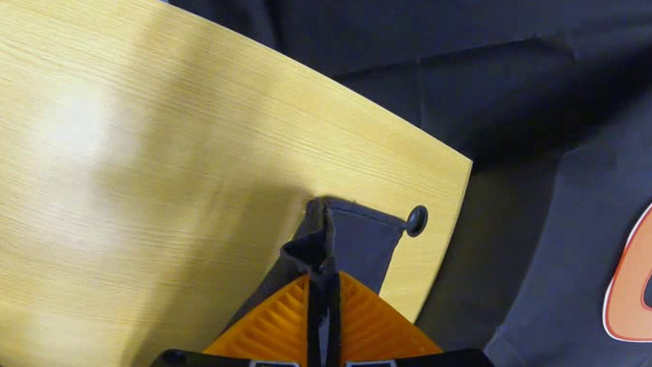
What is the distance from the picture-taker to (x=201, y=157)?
24.9 centimetres

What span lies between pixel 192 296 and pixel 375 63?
628 millimetres

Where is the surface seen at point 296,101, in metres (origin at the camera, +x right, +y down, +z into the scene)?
(-0.030, -0.091, 0.293)

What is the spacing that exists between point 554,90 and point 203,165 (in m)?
0.557

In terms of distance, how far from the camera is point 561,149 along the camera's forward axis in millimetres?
380

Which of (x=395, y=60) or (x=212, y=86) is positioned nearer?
(x=212, y=86)

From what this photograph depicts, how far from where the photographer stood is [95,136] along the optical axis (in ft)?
0.619

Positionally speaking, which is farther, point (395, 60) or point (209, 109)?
point (395, 60)

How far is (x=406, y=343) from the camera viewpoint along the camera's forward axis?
0.088 metres

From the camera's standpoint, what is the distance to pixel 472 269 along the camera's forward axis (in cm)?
47.5

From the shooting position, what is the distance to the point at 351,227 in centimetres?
36.4

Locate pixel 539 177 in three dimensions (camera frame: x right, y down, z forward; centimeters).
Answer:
(34.0, -0.2, 40.7)

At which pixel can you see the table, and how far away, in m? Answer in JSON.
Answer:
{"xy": [101, 167], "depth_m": 0.196}

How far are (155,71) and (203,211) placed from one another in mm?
143

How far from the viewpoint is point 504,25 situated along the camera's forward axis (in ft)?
1.304

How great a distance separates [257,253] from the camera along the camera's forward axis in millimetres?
304

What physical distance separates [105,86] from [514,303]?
58.4 cm

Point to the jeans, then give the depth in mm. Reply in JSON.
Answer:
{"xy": [352, 240], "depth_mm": 372}

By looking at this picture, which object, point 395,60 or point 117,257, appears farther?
point 395,60
